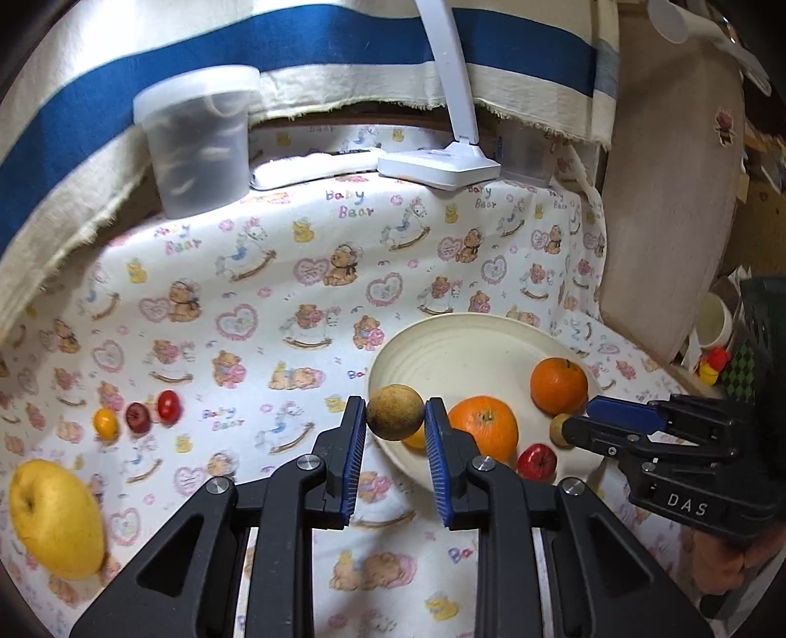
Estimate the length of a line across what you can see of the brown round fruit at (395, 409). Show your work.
Actual size ≈ 2.3 cm
Opposite edges: (395, 384), (395, 441)
Size in the image = 441 - 384 = 57 px
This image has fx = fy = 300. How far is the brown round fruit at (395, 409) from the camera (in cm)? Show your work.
Depth = focal length × actual size / size in the image = 300 × 2.3 / 57 = 12.1 cm
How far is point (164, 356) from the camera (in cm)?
20.2
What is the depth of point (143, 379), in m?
0.20
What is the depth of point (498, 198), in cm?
27.0
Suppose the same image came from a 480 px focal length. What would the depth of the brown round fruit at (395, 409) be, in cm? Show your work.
Depth = focal length × actual size / size in the image = 480 × 2.3 / 57 = 19.4 cm
